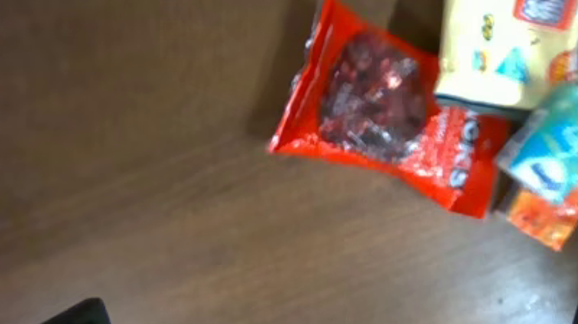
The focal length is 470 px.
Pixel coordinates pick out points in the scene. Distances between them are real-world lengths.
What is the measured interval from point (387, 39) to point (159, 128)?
16.9cm

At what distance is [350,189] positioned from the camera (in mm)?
349

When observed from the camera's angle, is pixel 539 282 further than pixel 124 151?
Yes

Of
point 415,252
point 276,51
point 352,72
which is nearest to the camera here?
point 352,72

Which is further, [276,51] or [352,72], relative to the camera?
[276,51]

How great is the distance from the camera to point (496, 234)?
1.185ft

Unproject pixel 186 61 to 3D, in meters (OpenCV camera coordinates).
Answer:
(-0.069, -0.070, 0.332)

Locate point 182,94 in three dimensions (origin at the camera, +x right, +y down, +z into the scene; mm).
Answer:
(-73, -47, 335)

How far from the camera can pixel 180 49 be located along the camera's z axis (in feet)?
1.087

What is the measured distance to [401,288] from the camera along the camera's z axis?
36.1 centimetres

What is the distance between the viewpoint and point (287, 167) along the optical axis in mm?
345

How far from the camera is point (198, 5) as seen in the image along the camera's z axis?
328mm

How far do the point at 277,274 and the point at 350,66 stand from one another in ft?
0.530

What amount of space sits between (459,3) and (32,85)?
0.290 meters

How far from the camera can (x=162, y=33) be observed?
32.9cm

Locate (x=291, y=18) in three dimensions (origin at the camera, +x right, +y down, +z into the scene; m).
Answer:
(0.003, -0.102, 0.333)

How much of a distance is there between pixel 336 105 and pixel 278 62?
0.056m

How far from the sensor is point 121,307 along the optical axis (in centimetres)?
34.9

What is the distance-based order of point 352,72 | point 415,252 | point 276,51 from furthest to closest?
1. point 415,252
2. point 276,51
3. point 352,72

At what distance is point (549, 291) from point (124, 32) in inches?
15.16

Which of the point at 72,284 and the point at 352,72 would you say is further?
the point at 72,284

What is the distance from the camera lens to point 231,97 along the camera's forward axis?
337mm

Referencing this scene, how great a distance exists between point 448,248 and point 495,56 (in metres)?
0.151
